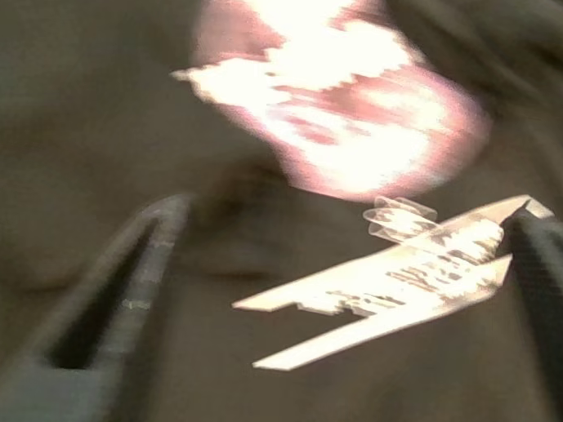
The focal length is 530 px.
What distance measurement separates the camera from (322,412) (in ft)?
0.74

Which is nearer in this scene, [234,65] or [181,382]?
[181,382]

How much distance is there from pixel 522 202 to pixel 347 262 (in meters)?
0.10

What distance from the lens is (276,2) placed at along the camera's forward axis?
259mm

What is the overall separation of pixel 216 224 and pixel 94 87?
0.259ft

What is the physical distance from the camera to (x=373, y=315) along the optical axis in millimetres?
237

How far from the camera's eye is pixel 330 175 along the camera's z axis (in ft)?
0.82

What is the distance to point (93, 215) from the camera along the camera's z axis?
0.22 meters

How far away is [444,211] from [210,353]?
127 millimetres

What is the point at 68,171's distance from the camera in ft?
0.73

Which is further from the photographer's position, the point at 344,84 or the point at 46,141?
the point at 344,84

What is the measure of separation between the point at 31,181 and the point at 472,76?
206 mm

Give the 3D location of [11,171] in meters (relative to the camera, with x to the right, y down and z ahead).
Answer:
(-0.108, -0.015, 0.217)

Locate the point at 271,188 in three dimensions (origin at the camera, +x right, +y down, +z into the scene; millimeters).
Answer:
(-4, -10, 244)

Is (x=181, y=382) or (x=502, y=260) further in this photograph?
(x=502, y=260)

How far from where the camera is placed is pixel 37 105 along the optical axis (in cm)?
22.6

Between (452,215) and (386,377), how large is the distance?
0.272ft

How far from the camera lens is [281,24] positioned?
25.9 centimetres

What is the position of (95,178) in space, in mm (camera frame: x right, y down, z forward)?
(-78, -13, 226)

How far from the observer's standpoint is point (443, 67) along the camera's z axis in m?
0.26

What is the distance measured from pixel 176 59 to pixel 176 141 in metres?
0.04
